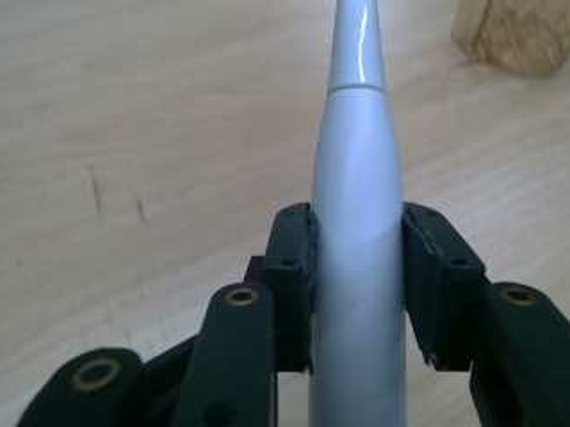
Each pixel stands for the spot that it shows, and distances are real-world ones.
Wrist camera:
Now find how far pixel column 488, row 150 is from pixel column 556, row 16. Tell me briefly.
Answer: Approximately 8.6 cm.
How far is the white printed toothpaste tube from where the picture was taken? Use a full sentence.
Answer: This image doesn't seem to have a white printed toothpaste tube in it.
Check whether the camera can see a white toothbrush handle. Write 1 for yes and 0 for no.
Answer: 1
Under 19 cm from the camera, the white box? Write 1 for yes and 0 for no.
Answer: I can't find the white box in this picture.
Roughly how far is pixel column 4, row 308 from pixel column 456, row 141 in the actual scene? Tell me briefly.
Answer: It's about 26.4 cm.
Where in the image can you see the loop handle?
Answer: I don't see any loop handle in this image.
